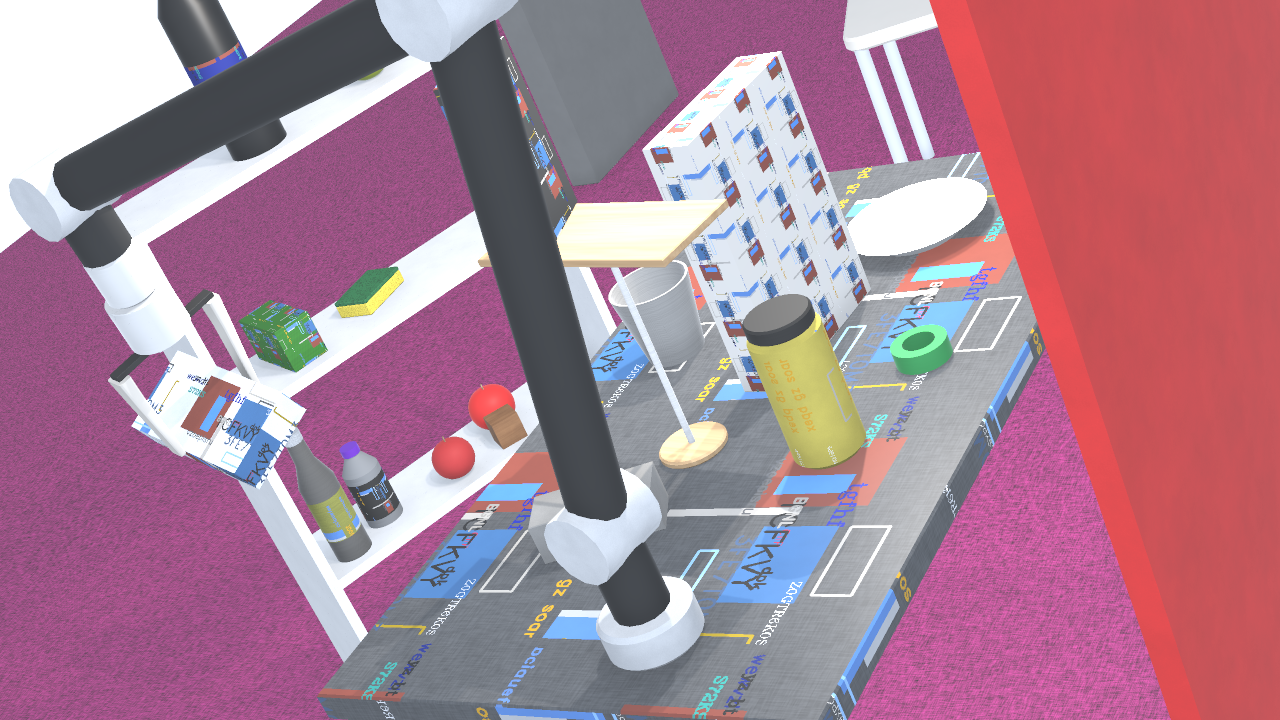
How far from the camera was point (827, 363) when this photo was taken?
166.5 cm

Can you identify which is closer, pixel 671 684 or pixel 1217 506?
pixel 1217 506

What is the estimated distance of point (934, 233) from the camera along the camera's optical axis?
2006mm

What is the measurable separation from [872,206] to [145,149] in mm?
851

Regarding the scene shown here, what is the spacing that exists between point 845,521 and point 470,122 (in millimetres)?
531

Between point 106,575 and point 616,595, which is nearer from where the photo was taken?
point 616,595

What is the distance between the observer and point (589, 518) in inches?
58.90

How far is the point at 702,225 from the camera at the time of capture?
1.649 m

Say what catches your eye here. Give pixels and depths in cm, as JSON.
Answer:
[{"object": "jar", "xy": [803, 381], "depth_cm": 165.8}]

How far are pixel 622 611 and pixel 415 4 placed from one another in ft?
1.792

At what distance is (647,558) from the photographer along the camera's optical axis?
60.54 inches

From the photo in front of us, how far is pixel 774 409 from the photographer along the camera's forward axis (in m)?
1.695

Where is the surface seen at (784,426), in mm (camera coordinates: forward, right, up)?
(1696, 127, -58)

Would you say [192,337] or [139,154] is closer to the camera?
[139,154]

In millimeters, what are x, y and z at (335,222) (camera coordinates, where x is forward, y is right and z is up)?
(5445, -860, 388)

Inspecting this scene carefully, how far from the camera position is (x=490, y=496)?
189.9 cm

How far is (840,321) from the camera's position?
1918 mm

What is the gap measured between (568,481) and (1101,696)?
4.501 feet
